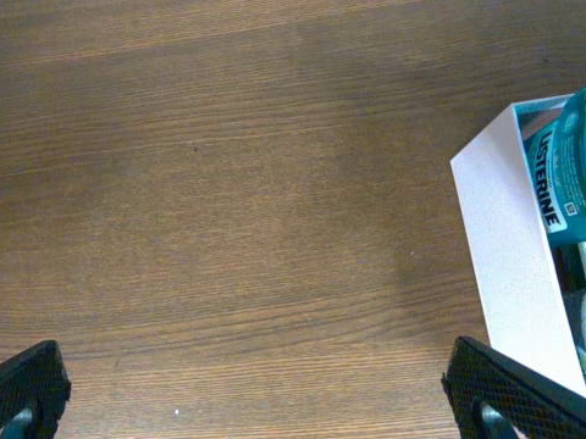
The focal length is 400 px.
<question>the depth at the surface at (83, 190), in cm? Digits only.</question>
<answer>32.8</answer>
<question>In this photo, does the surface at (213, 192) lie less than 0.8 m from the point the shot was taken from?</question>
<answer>yes</answer>
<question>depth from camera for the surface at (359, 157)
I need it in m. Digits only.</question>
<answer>0.326</answer>
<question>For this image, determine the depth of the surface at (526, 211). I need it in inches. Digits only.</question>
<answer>9.0</answer>
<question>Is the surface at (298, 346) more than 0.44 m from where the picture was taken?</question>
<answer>no</answer>
